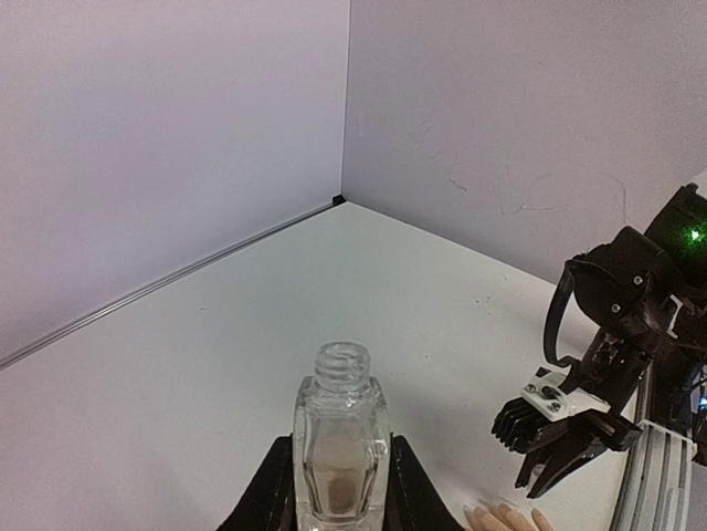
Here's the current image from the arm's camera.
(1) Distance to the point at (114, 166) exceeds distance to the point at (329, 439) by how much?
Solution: 413 mm
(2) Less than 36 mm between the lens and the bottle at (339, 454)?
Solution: no
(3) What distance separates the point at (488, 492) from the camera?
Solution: 310 mm
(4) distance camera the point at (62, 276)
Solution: 476 mm
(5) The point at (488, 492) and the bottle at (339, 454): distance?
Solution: 335 mm
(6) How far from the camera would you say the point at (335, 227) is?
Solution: 792 mm
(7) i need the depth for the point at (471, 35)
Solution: 597 mm
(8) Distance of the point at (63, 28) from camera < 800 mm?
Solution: yes
